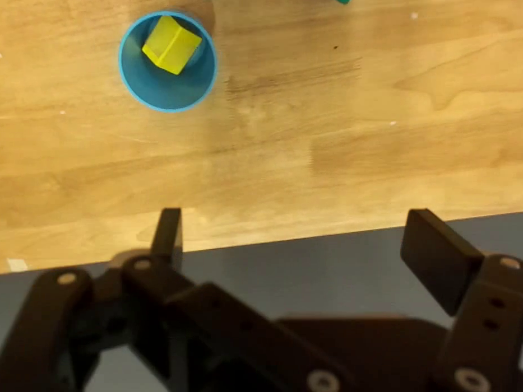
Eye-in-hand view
Is the yellow block at <171, 43> less than 81 mm wide?
yep
Which direction must the yellow block at <171, 43> be moved, horizontally, to be centred in the photograph?
right
